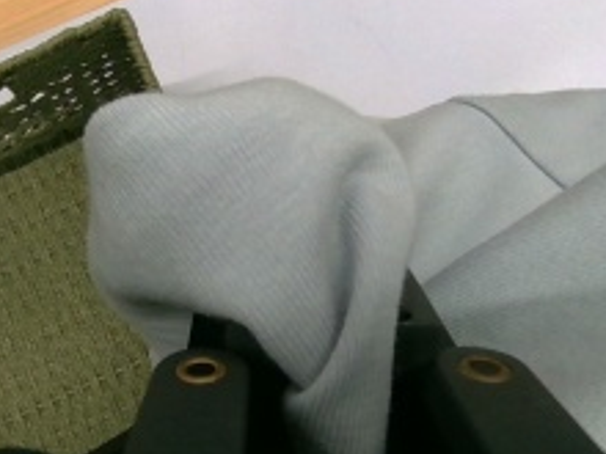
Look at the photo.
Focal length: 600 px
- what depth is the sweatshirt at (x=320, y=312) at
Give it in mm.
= 81
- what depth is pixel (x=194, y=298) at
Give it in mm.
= 86
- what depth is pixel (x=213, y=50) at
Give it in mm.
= 463
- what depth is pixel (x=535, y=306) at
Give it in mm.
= 163
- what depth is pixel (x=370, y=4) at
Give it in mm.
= 479
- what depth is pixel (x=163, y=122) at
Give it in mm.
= 82
